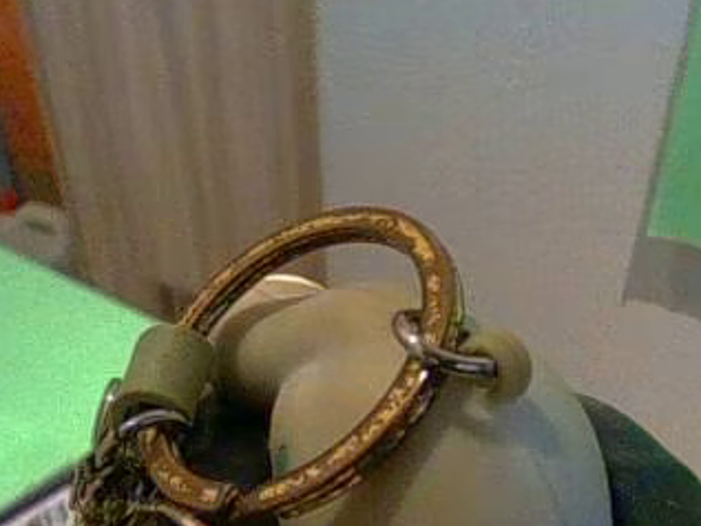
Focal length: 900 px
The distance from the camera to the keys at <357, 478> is 6.4cm.
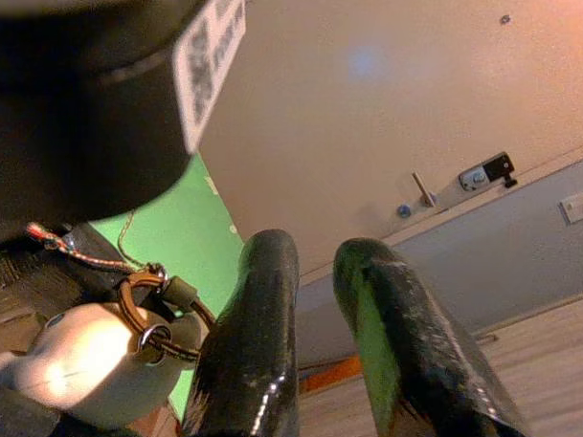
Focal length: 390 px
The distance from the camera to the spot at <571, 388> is 80.0cm.
